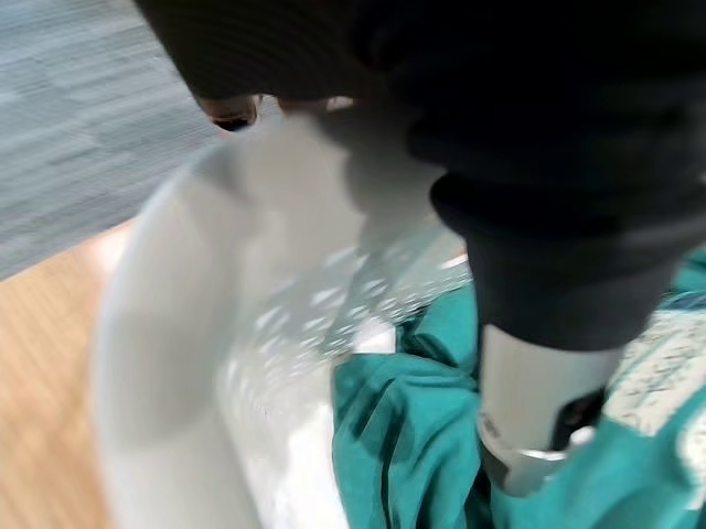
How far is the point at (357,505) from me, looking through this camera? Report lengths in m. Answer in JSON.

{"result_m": 0.169}

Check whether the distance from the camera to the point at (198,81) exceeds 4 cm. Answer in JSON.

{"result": true}

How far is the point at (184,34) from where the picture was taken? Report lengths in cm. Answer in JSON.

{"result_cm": 6.1}

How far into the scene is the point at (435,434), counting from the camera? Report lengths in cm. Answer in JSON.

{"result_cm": 16.7}

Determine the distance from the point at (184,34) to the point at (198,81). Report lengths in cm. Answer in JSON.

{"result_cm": 1.3}

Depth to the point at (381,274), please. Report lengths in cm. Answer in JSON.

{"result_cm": 10.8}

